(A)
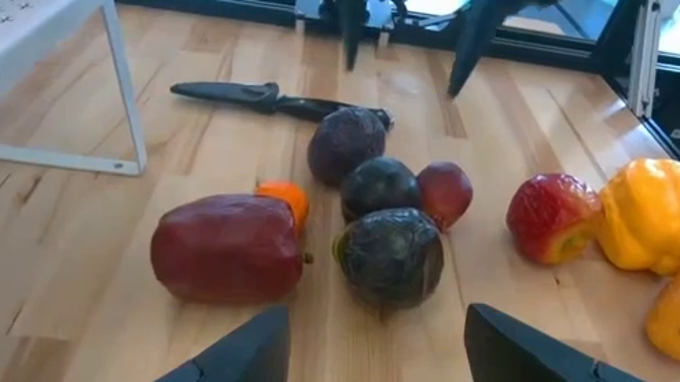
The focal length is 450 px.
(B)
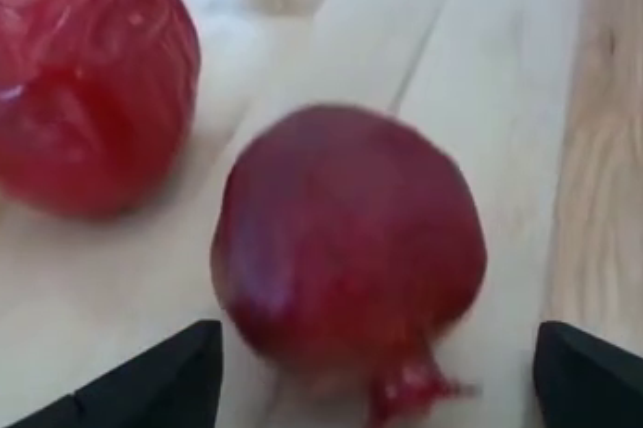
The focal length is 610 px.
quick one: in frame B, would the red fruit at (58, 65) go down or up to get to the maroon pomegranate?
down
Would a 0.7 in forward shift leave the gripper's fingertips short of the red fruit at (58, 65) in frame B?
yep
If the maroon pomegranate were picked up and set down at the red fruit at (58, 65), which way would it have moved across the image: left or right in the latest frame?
left
